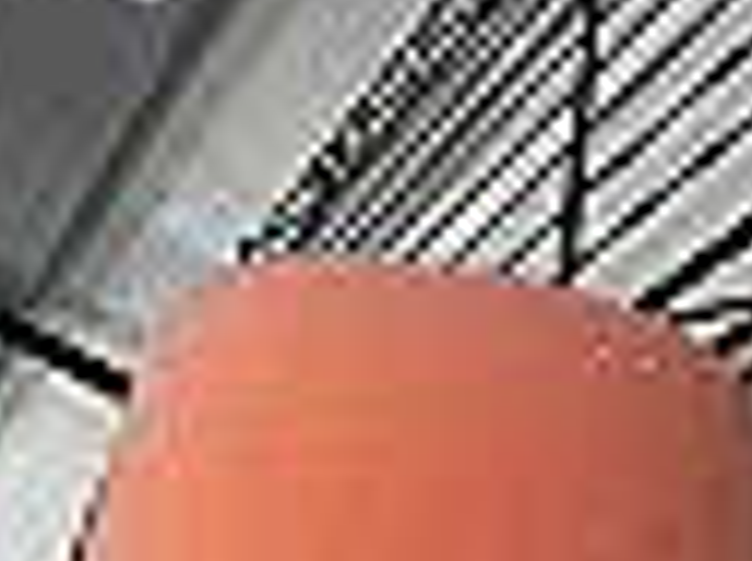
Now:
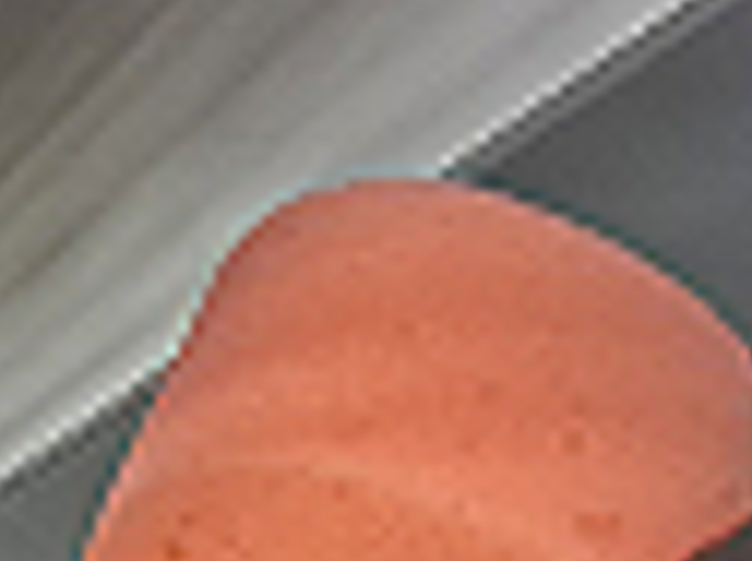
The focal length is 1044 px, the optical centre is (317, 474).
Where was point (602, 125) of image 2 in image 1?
out of view
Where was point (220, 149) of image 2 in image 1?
out of view
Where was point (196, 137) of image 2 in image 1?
out of view
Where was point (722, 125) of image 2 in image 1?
out of view
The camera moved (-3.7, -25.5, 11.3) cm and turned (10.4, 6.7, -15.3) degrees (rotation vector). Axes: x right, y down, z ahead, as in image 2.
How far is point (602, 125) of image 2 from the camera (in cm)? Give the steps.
Match in image 1: out of view, so can't triangulate
Depth by eye ≈ 30.5 cm
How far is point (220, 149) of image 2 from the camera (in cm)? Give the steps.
Match in image 1: out of view, so can't triangulate
Depth by eye ≈ 39.6 cm
